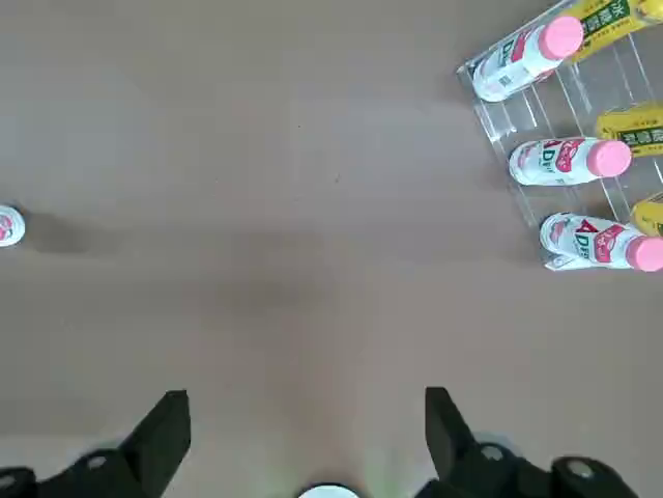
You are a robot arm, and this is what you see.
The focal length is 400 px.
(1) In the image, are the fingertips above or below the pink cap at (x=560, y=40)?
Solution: below
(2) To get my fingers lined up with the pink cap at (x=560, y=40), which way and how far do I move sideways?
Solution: right 24.2 centimetres
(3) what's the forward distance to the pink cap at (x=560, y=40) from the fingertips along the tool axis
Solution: 28.5 centimetres
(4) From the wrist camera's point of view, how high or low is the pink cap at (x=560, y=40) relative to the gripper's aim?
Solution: up 23.9 centimetres
